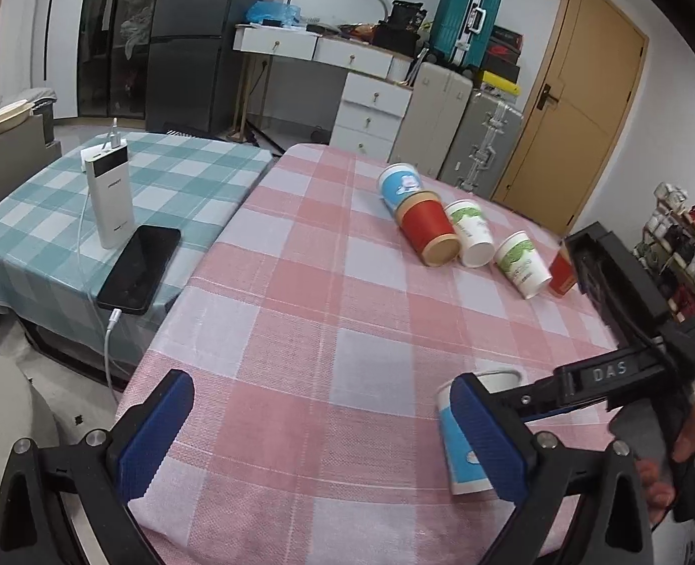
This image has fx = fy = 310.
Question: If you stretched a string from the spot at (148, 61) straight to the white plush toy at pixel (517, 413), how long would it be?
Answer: can't see any white plush toy

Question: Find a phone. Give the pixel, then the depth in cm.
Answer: (139, 267), 37.1 cm

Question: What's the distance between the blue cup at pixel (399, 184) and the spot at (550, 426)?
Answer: 40.0 cm

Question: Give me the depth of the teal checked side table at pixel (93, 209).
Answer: 34.0 cm

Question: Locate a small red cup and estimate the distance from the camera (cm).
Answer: (561, 274), 45.1 cm

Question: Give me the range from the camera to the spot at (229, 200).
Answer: 56.7 cm

